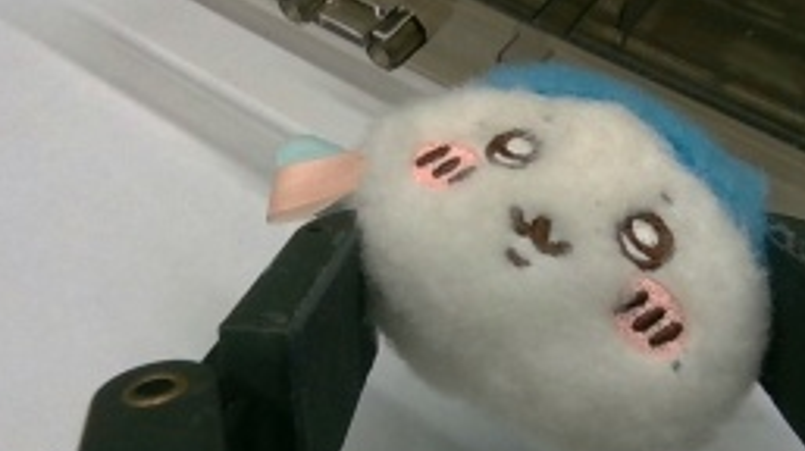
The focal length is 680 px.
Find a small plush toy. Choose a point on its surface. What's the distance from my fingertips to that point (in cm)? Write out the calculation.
Where the fingertips would meet: at (554, 255), depth ≈ 11.2 cm
Small plush toy: at (562, 211), depth ≈ 7.6 cm
Ahead = object depth - fingertip depth = 7.6 - 11.2 = -3.6 cm
Right of the fingertips ≈ -0.2 cm
Down from the fingertips ≈ -0.7 cm
Straight-line distance = √(ahead² + right² + down²) = √((-3.6)² + (-0.2)² + (-0.7)²) = 3.7 cm
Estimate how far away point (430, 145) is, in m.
0.080
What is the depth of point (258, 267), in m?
0.164
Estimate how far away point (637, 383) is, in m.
0.075
